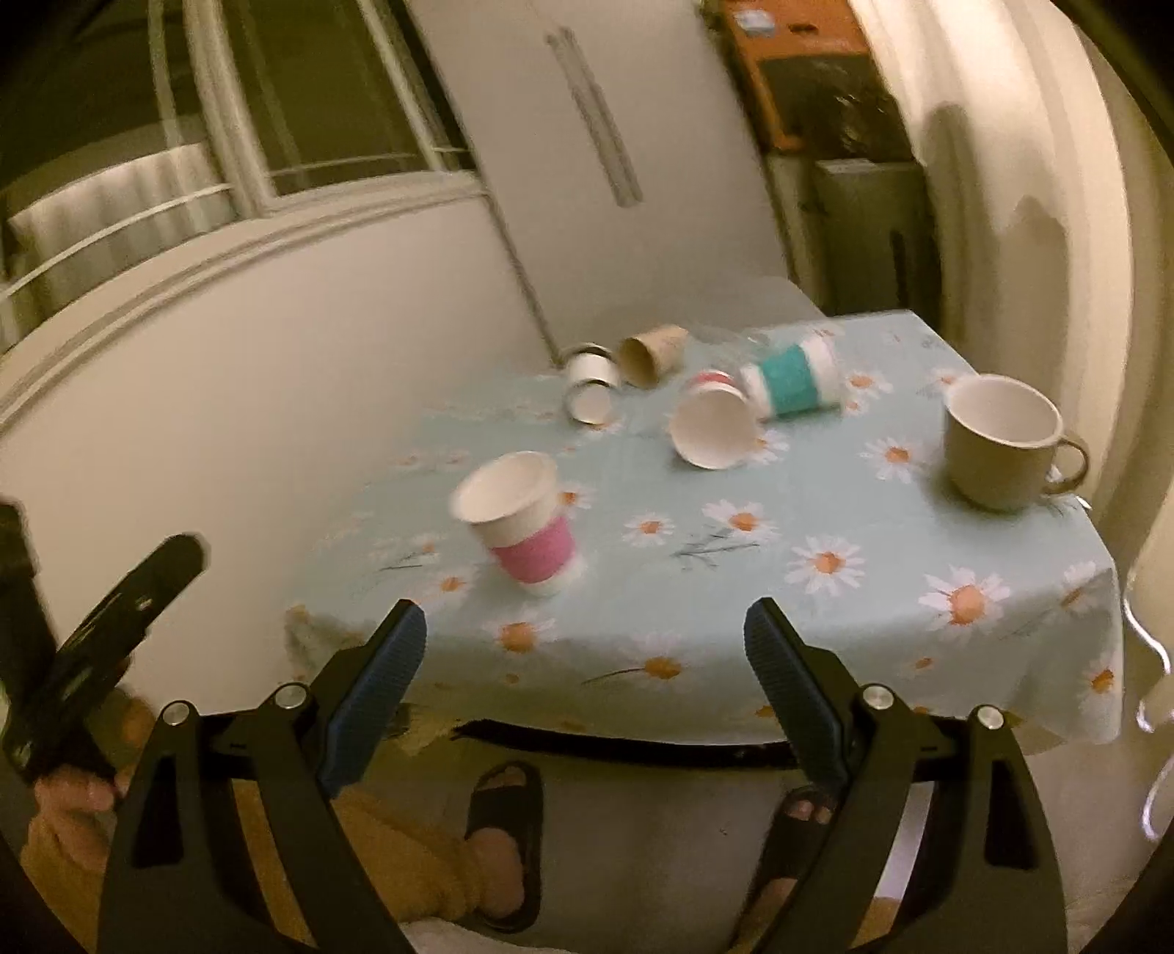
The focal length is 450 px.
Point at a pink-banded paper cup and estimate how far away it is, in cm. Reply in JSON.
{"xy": [507, 501], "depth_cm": 30.2}
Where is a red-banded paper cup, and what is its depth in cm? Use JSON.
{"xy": [711, 428], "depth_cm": 36.5}
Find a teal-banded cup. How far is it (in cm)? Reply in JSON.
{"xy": [797, 379], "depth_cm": 36.5}
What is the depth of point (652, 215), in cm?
140.1
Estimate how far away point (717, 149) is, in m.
1.174
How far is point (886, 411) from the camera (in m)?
0.352
